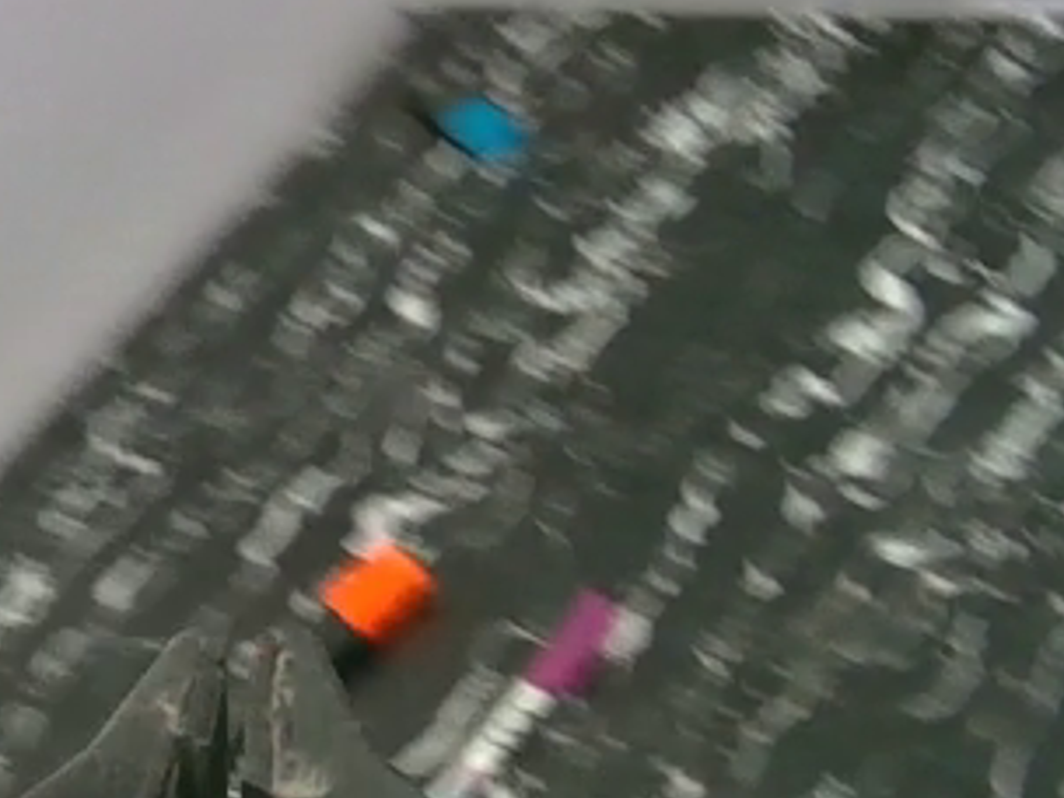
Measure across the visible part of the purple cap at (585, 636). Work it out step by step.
Physical span ≈ 4.1 cm
Edges: (549, 692), (611, 599)
Span in the image = sqrt((611 - 549)^2 + (692 - 599)^2) = 112 px
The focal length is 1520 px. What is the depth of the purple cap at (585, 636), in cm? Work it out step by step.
Distance = focal length * physical span / span in the image = 1520 * 4.1 / 112 = 55.6 cm
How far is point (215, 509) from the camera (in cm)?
68.6
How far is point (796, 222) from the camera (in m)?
0.64
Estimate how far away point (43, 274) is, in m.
0.83
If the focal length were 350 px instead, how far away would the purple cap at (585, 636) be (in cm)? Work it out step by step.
Distance = focal length * physical span / span in the image = 350 * 4.1 / 112 = 12.8 cm
